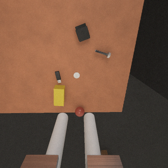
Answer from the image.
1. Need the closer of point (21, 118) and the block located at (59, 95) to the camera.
The block located at (59, 95)
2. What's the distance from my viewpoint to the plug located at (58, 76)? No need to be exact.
About 407 mm
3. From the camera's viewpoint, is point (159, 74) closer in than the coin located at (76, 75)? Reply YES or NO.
NO
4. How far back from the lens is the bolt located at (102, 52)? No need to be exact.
About 381 mm
